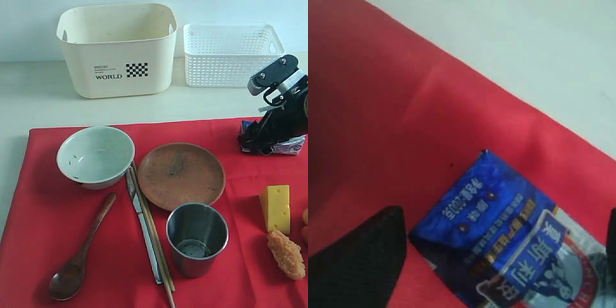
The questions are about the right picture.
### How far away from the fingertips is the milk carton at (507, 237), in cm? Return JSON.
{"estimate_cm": 0.5}

